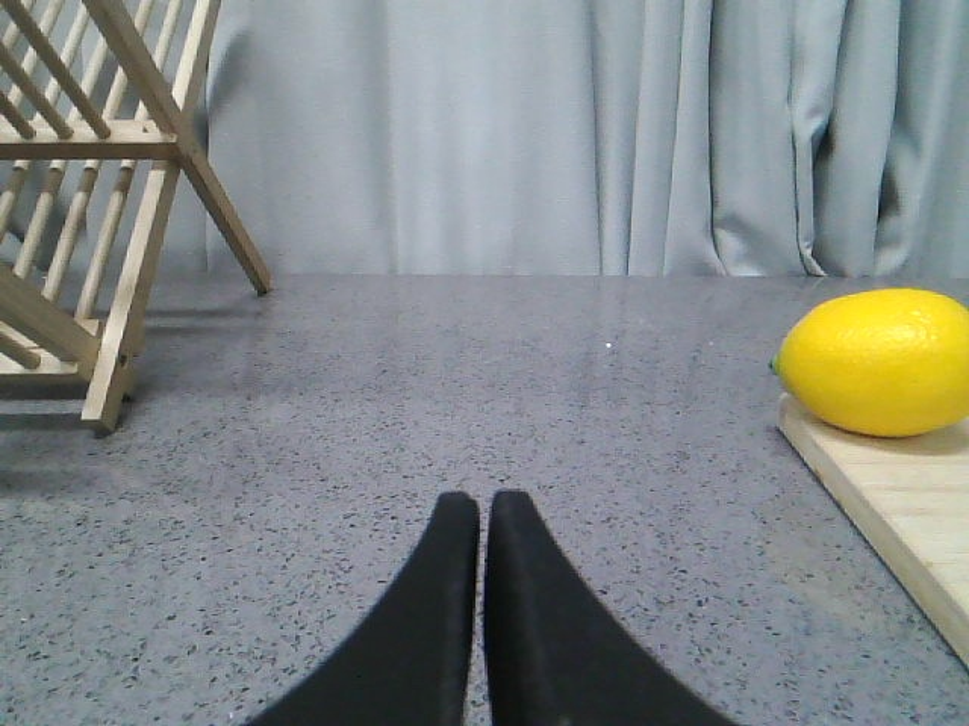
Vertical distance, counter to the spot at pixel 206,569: 0.0 cm
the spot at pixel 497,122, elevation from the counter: 13.9 cm
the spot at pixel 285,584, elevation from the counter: 0.0 cm
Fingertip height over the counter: 10.5 cm
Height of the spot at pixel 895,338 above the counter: 7.1 cm
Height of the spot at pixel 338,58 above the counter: 19.2 cm
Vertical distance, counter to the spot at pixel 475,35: 21.0 cm
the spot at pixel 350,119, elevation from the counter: 14.2 cm
